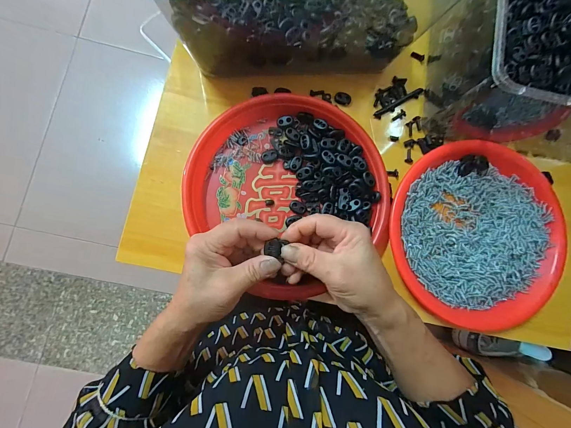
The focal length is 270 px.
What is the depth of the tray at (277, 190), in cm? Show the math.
Edge pixels: (181, 197), (391, 197)
True size ≈ 25.3 cm
Size in the image = 391 − 181 = 210 px
Depth = focal length × true size / size in the image = 270 × 25.3 / 210 = 32.5 cm
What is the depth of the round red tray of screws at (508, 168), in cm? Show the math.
Edge pixels: (480, 139), (480, 332)
True size ≈ 24.1 cm
Size in the image = 332 − 139 = 193 px
Depth = focal length × true size / size in the image = 270 × 24.1 / 193 = 33.7 cm
